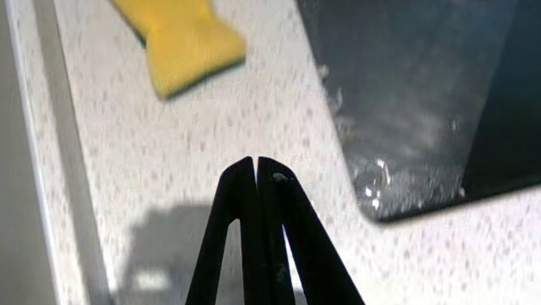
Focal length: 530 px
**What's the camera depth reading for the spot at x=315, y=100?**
32.9 centimeters

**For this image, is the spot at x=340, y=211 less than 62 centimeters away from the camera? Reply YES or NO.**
YES

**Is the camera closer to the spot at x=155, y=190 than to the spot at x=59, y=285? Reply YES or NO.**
NO

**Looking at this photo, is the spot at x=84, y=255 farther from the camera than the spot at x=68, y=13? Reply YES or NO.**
NO

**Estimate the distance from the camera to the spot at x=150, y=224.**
30.8 centimeters

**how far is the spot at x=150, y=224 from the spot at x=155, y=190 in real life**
2.1 centimeters

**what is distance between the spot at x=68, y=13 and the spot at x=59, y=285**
18.7 centimeters

